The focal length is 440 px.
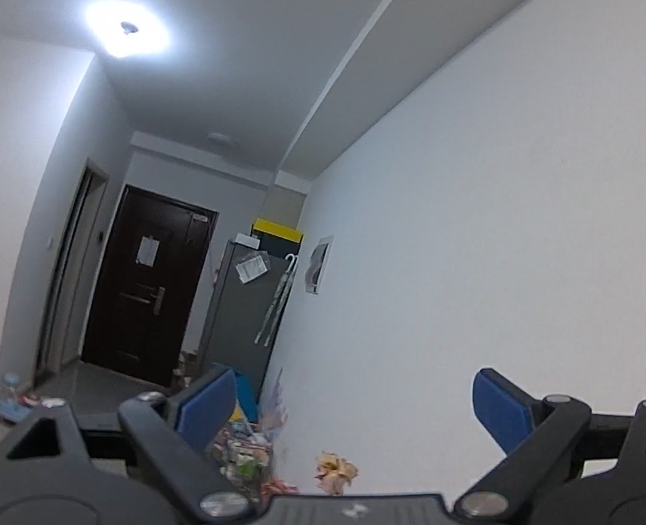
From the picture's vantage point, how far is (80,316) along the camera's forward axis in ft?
14.54

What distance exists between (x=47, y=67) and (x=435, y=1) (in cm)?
279.2

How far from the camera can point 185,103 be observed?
333.3cm

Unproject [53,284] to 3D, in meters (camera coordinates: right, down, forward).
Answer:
(-2.506, 0.192, 3.569)

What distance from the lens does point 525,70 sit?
3.208 ft

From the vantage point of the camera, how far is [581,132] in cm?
72.7

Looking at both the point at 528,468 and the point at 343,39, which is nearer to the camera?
the point at 528,468

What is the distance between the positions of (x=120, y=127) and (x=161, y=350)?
2.47 metres

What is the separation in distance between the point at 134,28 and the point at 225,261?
1.82 metres

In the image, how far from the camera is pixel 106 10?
6.640 ft

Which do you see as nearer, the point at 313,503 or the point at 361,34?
the point at 313,503

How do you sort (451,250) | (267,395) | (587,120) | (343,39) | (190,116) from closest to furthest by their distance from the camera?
(587,120) → (451,250) → (343,39) → (267,395) → (190,116)

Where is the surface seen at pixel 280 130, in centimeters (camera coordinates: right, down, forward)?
(-35.0, -104.6, 341.7)

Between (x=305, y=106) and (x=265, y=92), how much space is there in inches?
11.22

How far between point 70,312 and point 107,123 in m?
1.93

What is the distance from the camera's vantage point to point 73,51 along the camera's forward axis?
259.8 cm

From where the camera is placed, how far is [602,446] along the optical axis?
0.250ft

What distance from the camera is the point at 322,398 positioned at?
1.87 meters

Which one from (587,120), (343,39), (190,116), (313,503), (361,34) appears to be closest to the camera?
(313,503)

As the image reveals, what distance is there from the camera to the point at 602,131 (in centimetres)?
67.1

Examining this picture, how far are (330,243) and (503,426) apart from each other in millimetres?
2430

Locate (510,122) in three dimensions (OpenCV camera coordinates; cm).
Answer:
(46.7, -35.8, 100.9)

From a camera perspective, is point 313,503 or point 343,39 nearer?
point 313,503
